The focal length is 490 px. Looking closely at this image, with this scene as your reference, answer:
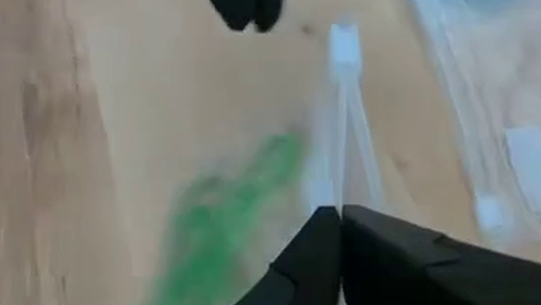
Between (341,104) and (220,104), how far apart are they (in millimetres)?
67

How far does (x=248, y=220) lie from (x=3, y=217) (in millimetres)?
125

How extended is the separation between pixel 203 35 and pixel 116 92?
62mm

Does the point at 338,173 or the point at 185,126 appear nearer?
the point at 338,173

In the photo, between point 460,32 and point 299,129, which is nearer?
point 299,129

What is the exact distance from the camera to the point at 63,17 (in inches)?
12.60

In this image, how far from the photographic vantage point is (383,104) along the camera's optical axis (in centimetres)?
25.7

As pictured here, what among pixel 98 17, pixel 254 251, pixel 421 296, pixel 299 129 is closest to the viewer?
pixel 421 296

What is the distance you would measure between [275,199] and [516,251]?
11.1cm

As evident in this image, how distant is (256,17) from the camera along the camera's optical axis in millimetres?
153

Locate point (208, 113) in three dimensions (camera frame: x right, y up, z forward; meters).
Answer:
(-0.034, 0.021, 0.267)

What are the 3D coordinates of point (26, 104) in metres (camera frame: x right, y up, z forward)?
(-0.141, 0.028, 0.286)

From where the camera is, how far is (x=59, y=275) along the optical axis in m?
0.231

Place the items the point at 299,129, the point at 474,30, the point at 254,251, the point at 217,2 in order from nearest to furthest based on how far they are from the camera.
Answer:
the point at 217,2, the point at 254,251, the point at 299,129, the point at 474,30

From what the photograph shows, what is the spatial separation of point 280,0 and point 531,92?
166 mm

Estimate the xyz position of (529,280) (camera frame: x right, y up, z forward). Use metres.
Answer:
(0.030, -0.015, 0.056)

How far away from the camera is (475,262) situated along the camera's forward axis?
0.213 ft

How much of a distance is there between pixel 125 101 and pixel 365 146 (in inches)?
5.39

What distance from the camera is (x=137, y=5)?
0.317 m

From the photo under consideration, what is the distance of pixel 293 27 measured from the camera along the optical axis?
0.956 feet

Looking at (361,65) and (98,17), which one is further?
(98,17)

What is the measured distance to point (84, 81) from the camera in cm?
28.9

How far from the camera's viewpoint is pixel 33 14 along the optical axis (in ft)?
1.064
